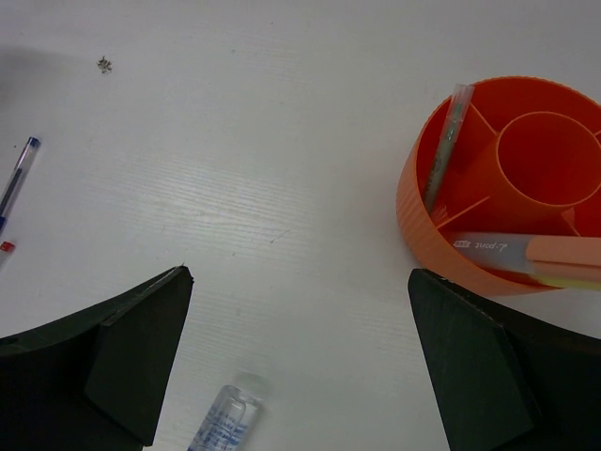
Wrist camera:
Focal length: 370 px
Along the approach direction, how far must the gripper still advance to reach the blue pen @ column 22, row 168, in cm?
19.4

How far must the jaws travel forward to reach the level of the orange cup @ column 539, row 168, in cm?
11.4

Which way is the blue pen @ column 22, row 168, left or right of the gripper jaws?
left

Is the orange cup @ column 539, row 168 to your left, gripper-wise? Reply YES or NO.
NO

